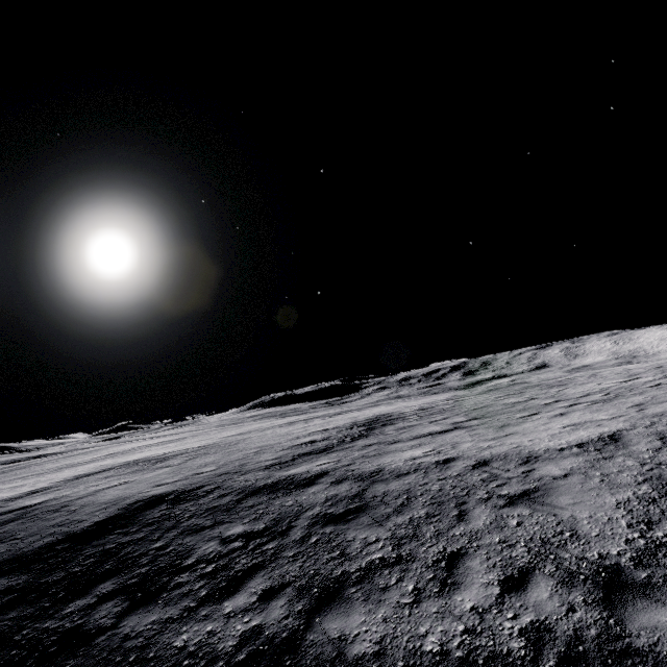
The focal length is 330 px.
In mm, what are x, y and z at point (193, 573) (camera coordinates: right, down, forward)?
(-3085, 5287, 7340)

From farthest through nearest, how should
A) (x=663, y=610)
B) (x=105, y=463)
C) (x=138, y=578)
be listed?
1. (x=105, y=463)
2. (x=138, y=578)
3. (x=663, y=610)

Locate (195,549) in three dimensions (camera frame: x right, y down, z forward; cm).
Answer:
(-345, 540, 832)

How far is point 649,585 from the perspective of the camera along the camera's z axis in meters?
4.26

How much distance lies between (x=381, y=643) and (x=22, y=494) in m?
24.6

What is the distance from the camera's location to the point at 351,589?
5.66 m

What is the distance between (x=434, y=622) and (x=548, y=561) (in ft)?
6.65

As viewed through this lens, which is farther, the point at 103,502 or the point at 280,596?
the point at 103,502

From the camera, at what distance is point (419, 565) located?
229 inches

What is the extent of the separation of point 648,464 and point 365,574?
6.22 metres

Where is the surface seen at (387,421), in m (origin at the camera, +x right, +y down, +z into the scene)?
(3.18, 5.21, 19.73)

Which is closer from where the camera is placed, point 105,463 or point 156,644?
point 156,644

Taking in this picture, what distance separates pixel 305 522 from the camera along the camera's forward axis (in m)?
8.25

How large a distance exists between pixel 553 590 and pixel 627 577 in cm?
95

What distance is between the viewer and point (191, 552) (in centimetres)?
822

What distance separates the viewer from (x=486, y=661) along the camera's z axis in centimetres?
393

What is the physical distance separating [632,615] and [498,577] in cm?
155

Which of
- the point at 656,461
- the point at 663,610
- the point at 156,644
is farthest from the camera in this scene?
the point at 656,461

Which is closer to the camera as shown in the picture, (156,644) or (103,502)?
(156,644)

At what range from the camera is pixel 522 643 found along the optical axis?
399cm

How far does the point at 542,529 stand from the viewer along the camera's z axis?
581cm

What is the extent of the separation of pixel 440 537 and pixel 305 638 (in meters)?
2.92

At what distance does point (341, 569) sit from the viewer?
20.4ft
